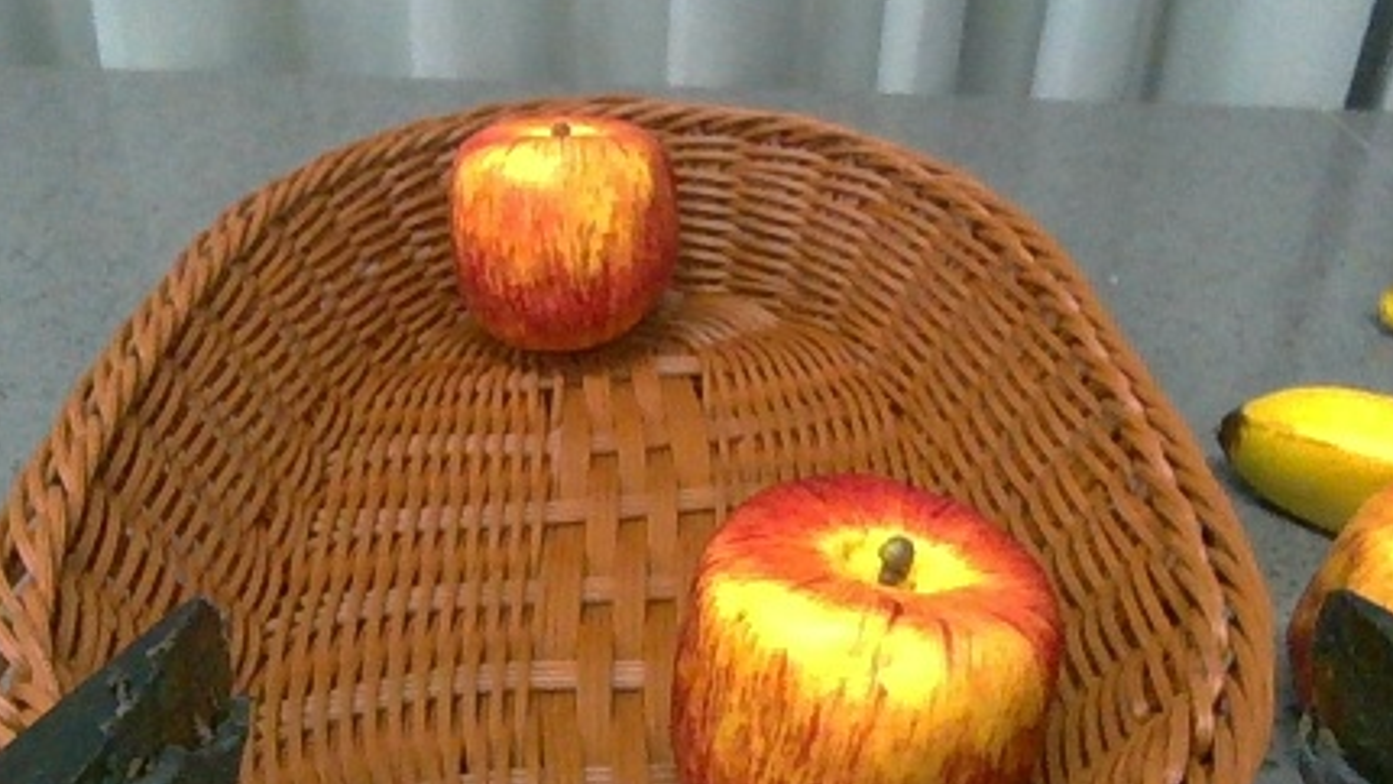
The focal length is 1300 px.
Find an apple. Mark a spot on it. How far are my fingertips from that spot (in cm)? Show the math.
Where the fingertips would meet: at (762, 577), depth ≈ 10.2 cm
Apple: at (873, 633), depth ≈ 20.4 cm
Forward = object depth − fingertip depth = 20.4 − 10.2 = 10.2 cm
Right of the fingertips ≈ 2.8 cm
Down from the fingertips ≈ 2.7 cm
Distance = √(forward² + right² + down²) = √(10.2² + 2.8² + 2.7²) = 10.9 cm
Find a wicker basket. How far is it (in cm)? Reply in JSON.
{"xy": [442, 526], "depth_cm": 33.0}
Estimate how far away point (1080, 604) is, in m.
0.268
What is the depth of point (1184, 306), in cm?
46.9
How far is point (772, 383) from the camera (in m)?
0.389
